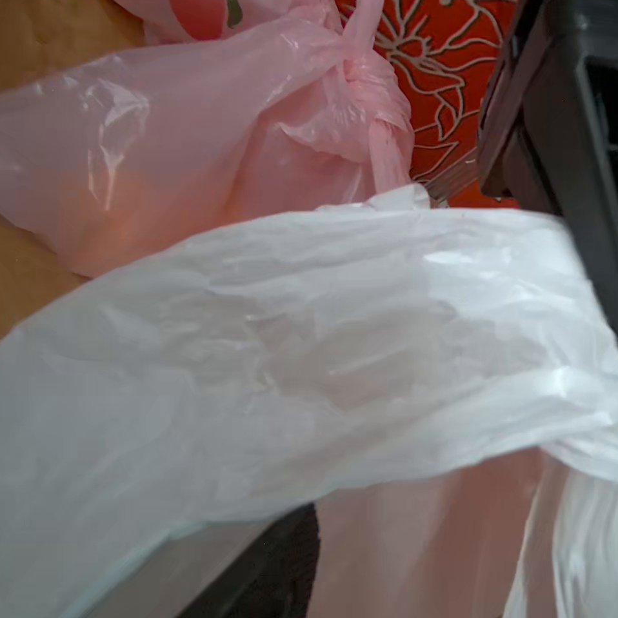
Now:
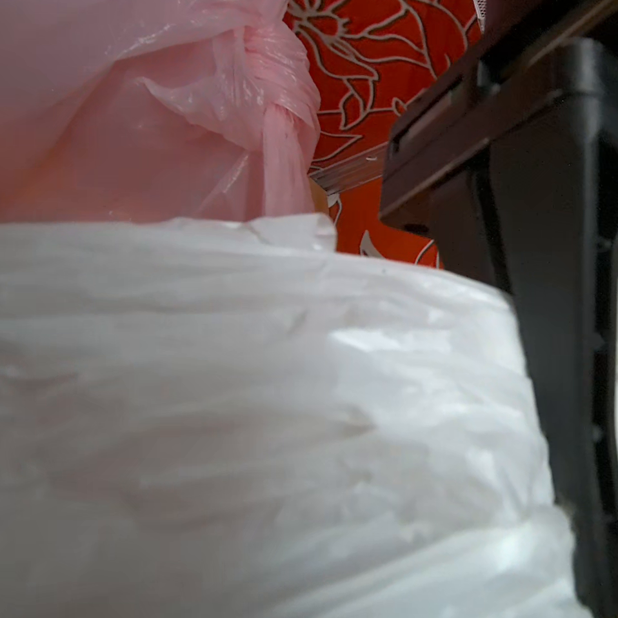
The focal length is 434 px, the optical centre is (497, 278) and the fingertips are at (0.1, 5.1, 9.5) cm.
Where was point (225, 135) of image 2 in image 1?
[342, 154]
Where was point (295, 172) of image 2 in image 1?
[398, 172]
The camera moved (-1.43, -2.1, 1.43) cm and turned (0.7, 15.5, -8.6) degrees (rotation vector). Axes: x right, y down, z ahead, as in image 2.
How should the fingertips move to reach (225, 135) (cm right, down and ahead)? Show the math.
Match in image 1: (342, 154)
Lens distortion: small
With the camera's turn undone = (342, 154) rotated by (-0.7, -15.5, 8.6) degrees = (217, 108)
Parallax in y = 108 - 135 = -27 px
Pixels from centre = 108 - 278 = -170 px
Depth = (focal length * move down - pixels from centre * move ahead) / parallax = (434 * (-2.1) - (-170) * 1.43) / (-27) = (-911.4 - (-243.1)) / (-27) = -668.3 / (-27) = 24.8 cm
Right of the camera ~ -15.6 cm
Down from the camera ~ -7.6 cm
Offset = (right, down, depth) - fingertips = (-15.6, -7.6, 24.8) - (0.1, 5.1, 9.5) = (-15.7, -12.7, 15.3) cm
If I closed now, would that point be between the fingertips? no
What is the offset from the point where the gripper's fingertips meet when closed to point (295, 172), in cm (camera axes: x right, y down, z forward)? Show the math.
Match in image 1: (398, 172)
Lens distortion: small
With the camera's turn undone = (398, 172) rotated by (-0.7, -15.5, 8.6) degrees = (283, 143)
Parallax in y = 143 - 172 = -29 px
Pixels from centre = 143 - 278 = -135 px
Depth = (focal length * move down - pixels from centre * move ahead) / parallax = (434 * (-2.1) - (-135) * 1.43) / (-29) = (-911.4 - (-193.05)) / (-29) = -718.35 / (-29) = 24.8 cm
Right of the camera ~ -11.6 cm
Down from the camera ~ -5.6 cm
Offset = (right, down, depth) - fingertips = (-11.6, -5.6, 24.8) - (0.1, 5.1, 9.5) = (-11.7, -10.7, 15.3) cm
If I closed now, would that point be between the fingertips? no
